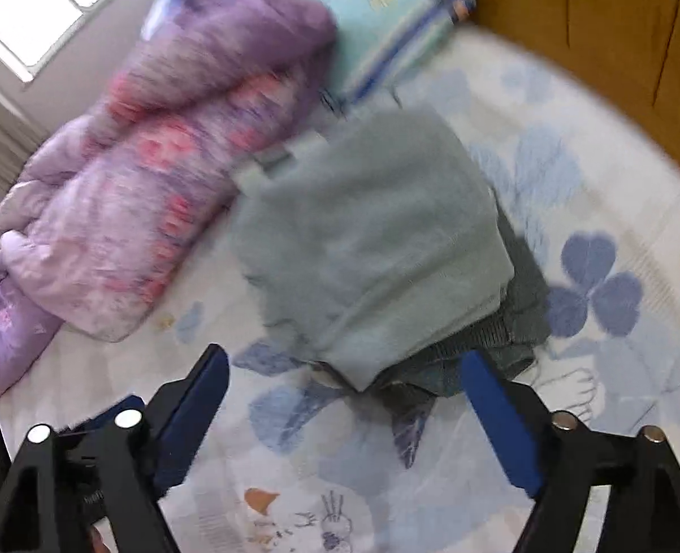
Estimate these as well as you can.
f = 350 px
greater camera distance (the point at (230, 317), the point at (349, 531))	The point at (230, 317).
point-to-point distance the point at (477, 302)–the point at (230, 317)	0.326 m.
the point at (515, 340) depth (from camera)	0.267 m.
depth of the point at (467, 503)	0.272 m.
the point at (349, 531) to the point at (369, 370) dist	0.184 m.
